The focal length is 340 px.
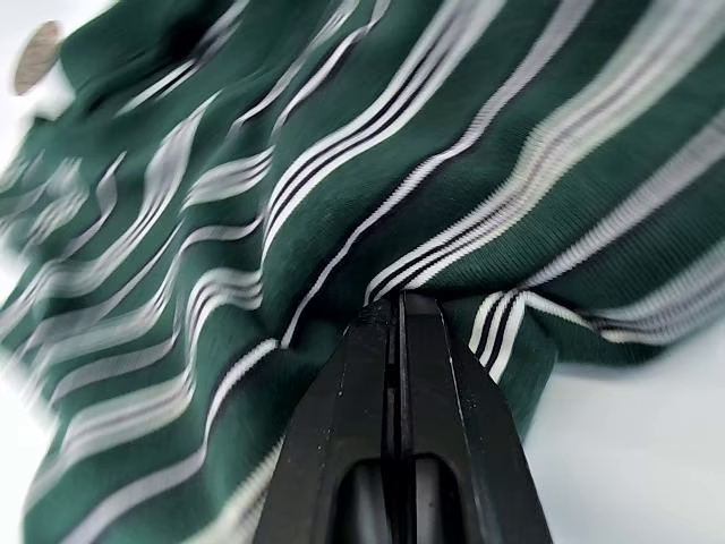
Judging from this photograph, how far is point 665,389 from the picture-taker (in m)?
0.086

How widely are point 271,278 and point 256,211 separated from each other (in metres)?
0.031

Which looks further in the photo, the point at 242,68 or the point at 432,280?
the point at 242,68

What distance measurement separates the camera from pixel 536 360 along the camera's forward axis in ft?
0.271

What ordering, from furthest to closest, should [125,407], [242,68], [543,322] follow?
1. [242,68]
2. [125,407]
3. [543,322]

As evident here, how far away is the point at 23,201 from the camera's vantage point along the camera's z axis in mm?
191

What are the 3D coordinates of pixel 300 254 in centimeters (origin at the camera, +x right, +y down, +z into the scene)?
(-2.0, -1.0, 9.5)

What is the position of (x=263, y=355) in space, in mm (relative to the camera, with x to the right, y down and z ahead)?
(-28, 16, 86)

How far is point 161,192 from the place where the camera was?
5.75 inches

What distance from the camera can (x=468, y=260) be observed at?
0.281 ft

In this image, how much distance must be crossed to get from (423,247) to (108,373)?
0.384 feet

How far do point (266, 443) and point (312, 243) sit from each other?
2.01 inches

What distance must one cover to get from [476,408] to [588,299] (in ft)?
0.150

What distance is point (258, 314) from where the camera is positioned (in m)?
0.096

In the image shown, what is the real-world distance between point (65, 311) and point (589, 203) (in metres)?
0.194

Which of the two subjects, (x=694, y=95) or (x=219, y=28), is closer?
(x=694, y=95)

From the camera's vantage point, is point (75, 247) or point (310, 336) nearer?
point (310, 336)

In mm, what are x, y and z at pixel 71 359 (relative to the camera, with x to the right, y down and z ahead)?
(-114, 26, 129)

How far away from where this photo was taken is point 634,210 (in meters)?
0.078

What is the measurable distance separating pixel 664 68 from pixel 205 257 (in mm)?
139

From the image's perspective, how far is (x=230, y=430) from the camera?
7.5cm

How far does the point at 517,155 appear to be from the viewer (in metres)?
0.086

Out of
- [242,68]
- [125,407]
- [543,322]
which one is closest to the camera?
[543,322]
